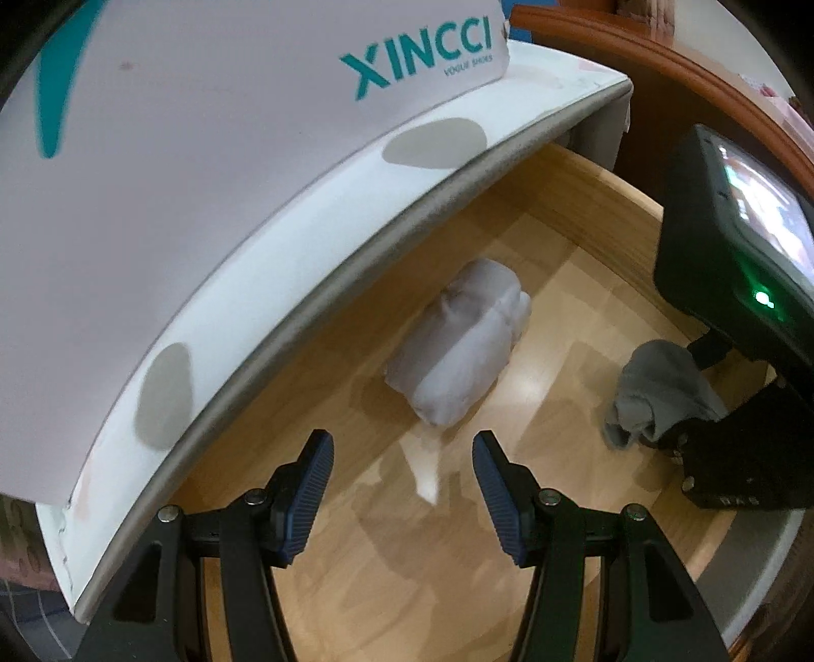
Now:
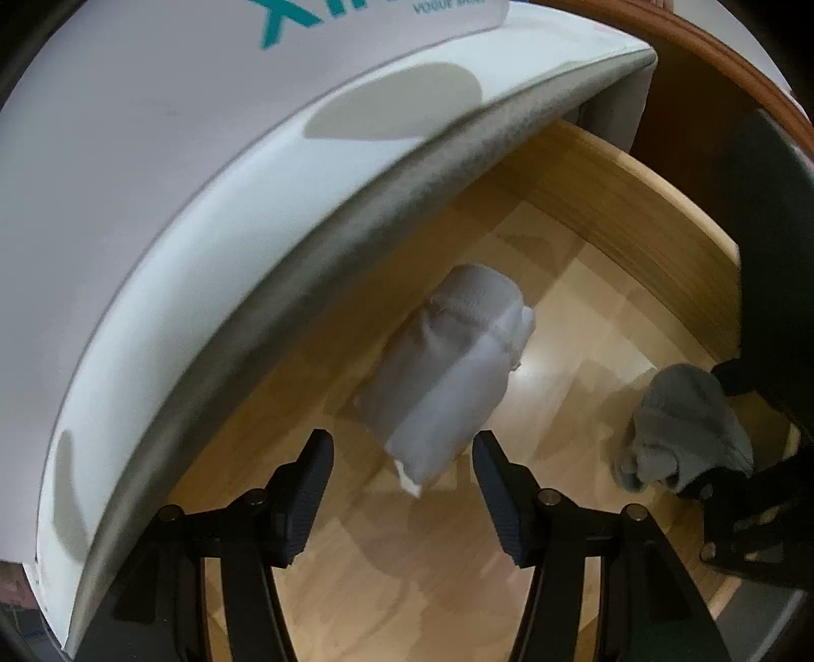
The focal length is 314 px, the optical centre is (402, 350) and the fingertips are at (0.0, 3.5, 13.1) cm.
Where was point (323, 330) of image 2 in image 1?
[357, 314]
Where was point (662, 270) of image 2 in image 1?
[643, 267]
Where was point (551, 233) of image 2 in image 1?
[547, 240]
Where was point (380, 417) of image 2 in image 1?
[407, 376]
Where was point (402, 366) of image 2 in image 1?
[427, 335]
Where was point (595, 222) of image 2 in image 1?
[584, 228]
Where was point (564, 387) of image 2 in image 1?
[558, 364]
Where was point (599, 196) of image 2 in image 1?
[586, 207]
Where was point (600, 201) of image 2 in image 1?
[587, 211]
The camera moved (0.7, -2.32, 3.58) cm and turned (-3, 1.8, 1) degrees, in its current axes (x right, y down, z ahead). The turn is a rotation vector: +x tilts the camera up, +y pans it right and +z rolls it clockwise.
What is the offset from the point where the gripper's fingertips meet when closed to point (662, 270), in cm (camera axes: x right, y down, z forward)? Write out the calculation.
Same point in image 1: (643, 267)
Lens distortion: too large to triangulate
Depth ≈ 14.4 cm
Right of the camera ≈ 16.6 cm
Down from the camera ≈ -5.1 cm
From the fingertips = (right, down, depth) − fingertips = (16.6, -5.1, 14.4) − (0.0, 3.5, 13.1) = (16.6, -8.6, 1.3) cm
Is that point where the fingertips would close? no
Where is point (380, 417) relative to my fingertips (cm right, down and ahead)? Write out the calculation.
Same point in image 1: (407, 376)
Lens distortion: small
Corrected for the turn = (407, 376) rotated by (3, -1.8, -1) degrees = (397, 359)
Parallax in y = 359 − 417 = -58 px
Pixels from centre = 359 − 350 = 9 px
Depth = (focal length × move down − pixels from centre × move ahead) ÷ parallax = (314 × (-2.32) − 9 × 3.58) ÷ (-58) = (-728.48 − 32.22) ÷ (-58) = -760.7 ÷ (-58) = 13.1 cm
Right of the camera = (x − centre x) × depth ÷ focal length = (380 − 402) × 13.1 ÷ 314 = -0.9 cm
Down from the camera = (y − centre y) × depth ÷ focal length = (417 − 350) × 13.1 ÷ 314 = 2.8 cm
From the fingertips = (right, down, depth) − fingertips = (-0.9, 2.8, 13.1) − (0.0, 3.5, 13.1) = (-0.9, -0.7, 0.0) cm
Is that point where the fingertips would close? yes
